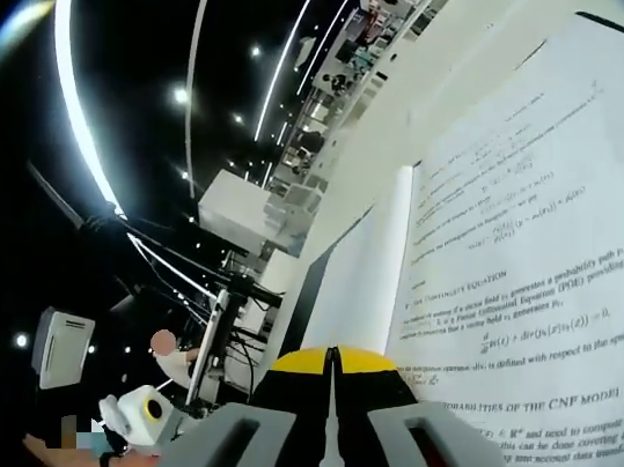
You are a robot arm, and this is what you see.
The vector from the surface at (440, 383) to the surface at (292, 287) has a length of 47.0 cm.
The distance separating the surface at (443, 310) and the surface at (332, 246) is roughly 26.4 cm.
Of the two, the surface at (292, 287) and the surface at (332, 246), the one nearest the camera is the surface at (332, 246).
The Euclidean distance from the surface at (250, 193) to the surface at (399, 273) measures 479.7 cm.
